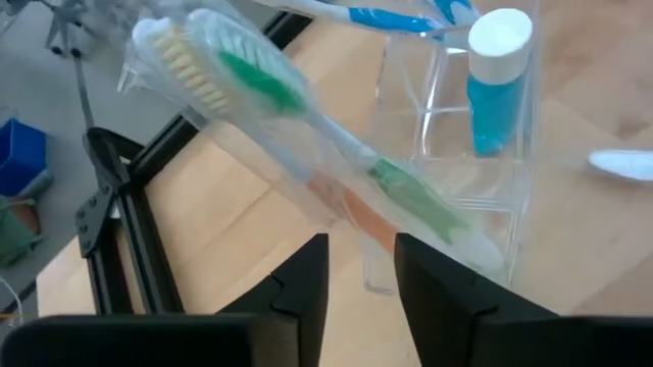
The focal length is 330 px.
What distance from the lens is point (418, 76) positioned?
0.244 m

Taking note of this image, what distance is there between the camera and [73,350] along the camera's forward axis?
0.036 meters

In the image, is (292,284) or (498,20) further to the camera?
(498,20)

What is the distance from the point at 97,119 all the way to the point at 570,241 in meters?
2.625

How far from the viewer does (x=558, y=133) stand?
192 millimetres

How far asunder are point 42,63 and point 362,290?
3.820 meters

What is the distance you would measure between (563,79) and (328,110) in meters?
0.162

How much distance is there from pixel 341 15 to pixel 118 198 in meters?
0.289

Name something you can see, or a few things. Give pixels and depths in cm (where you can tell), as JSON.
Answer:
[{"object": "clear plastic cup", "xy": [510, 194]}, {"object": "wrapped green toothbrush", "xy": [305, 112]}, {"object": "teal tube", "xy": [498, 92], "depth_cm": 14.2}]

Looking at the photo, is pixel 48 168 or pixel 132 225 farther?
pixel 48 168

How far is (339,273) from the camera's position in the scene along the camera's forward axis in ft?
0.742

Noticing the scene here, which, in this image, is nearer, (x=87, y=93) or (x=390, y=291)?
(x=390, y=291)

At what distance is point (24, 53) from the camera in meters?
3.088

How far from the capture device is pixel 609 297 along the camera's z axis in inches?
6.33

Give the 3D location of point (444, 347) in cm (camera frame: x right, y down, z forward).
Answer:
(2.5, 3.5, 7.1)

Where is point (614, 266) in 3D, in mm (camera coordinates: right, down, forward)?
(143, 40, 163)

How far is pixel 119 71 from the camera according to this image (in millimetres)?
2209

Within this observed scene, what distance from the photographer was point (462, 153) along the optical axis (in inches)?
8.39
